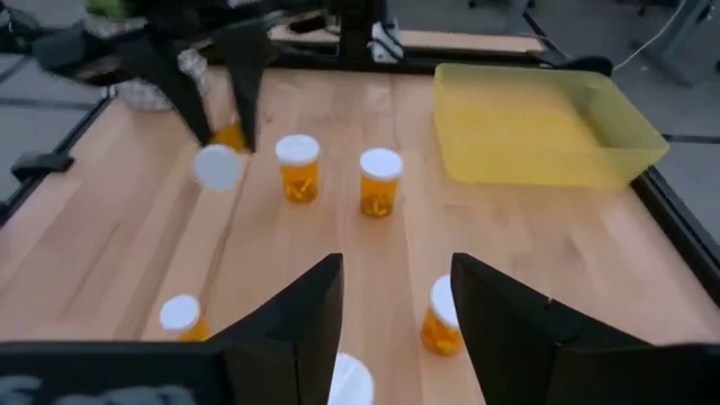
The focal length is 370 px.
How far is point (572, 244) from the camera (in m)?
0.39
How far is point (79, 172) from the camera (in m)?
0.43
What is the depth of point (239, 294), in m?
0.34
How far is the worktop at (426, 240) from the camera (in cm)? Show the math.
True span ~ 71.1 cm
Endpoints: (9, 222), (676, 252)
Span in the image = sqrt((676 - 9)**2 + (252 - 222)**2) = 668 px
Distance = focal length * true span / span in the image = 370 * 71.1 / 668 = 39.4 cm
